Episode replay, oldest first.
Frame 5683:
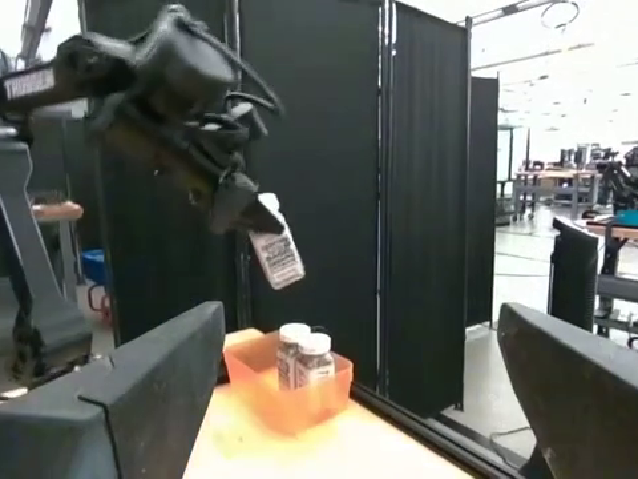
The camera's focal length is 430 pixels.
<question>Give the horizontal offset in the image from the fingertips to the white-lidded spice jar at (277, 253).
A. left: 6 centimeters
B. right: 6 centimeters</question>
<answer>A</answer>
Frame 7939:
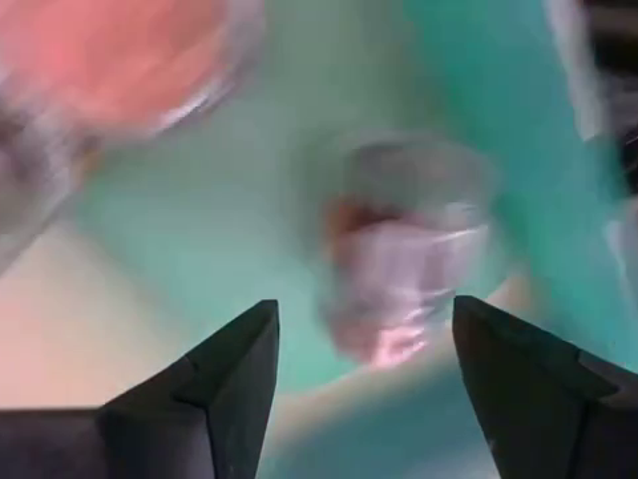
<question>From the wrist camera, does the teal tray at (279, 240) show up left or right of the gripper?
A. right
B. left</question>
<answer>B</answer>
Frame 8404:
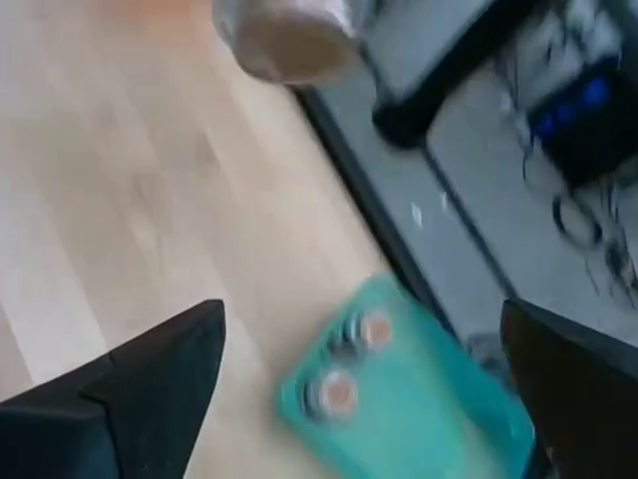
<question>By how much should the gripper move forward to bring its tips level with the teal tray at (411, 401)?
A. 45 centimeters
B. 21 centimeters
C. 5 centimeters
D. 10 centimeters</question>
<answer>B</answer>
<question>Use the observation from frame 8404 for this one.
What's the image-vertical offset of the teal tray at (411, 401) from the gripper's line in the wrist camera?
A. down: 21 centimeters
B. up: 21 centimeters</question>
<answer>A</answer>
